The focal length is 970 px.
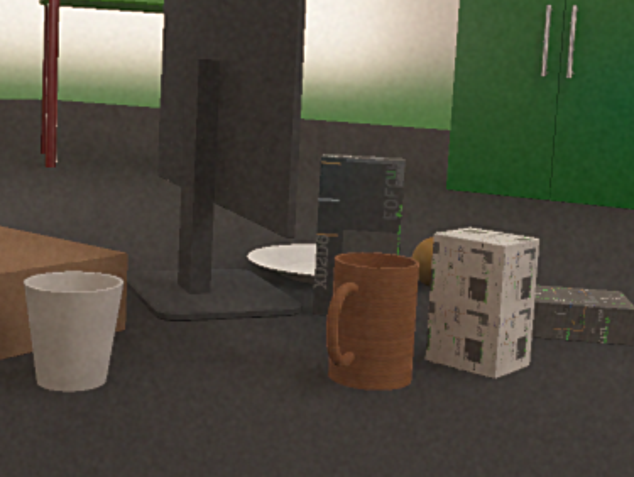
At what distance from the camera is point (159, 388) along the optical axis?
82.7 centimetres

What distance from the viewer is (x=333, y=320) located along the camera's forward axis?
0.82 meters

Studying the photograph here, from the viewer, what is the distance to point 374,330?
0.84 meters

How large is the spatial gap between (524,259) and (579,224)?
3.652 ft

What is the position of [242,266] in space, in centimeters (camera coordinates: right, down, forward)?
(-10.4, 3.9, 135.8)

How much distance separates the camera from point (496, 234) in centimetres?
94.5

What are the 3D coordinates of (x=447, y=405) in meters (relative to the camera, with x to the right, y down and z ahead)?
(0.109, 0.139, 0.824)

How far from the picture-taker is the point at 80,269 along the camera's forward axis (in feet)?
3.08

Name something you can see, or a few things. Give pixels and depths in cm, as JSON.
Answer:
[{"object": "cup", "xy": [71, 327], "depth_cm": 79.0}, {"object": "mug", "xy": [372, 320], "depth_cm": 84.2}]

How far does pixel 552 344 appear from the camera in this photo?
1.04 meters

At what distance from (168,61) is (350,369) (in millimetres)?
631

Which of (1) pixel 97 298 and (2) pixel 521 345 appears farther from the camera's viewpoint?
(2) pixel 521 345

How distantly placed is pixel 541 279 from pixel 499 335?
0.51m

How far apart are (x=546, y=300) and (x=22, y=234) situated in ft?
1.88

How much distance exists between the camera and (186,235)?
3.735 feet

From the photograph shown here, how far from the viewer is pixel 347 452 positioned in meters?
0.71
